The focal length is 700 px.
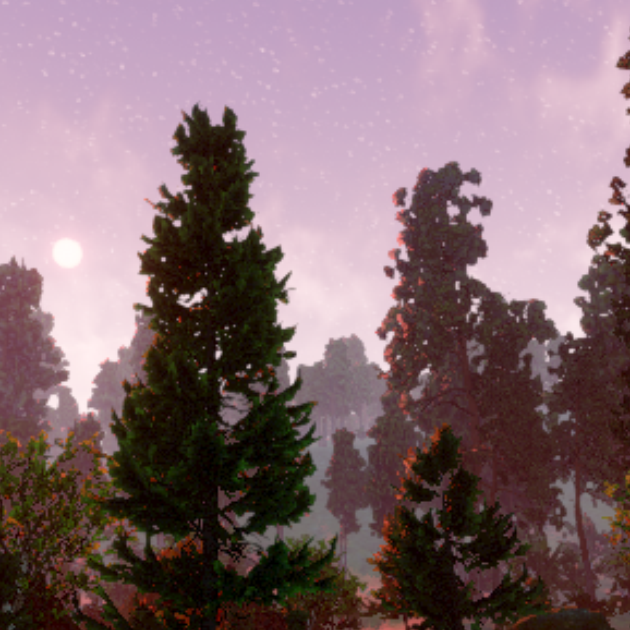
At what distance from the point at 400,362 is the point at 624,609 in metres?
33.5

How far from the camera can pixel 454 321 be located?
250 ft

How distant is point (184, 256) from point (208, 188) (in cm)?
264

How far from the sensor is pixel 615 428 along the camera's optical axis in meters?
52.8

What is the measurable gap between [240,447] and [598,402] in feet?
190

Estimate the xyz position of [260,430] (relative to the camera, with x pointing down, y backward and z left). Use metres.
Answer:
(3.60, -20.81, 1.69)

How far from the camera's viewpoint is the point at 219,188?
80.2 ft

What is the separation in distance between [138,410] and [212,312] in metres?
4.98

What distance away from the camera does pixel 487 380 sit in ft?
245

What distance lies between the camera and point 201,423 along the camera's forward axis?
62.8 feet

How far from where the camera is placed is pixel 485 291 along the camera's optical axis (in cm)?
8166

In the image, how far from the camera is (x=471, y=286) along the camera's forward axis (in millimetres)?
78768

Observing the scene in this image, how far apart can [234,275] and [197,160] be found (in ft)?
14.9

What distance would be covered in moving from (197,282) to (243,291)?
12.7 ft

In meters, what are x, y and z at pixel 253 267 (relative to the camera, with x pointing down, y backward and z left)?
(-1.35, -22.36, 1.98)

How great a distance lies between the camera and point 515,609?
28825 mm

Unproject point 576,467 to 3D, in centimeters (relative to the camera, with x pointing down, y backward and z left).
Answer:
(1578, -7004, -2622)

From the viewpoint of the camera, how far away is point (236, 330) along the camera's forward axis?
23.2 meters
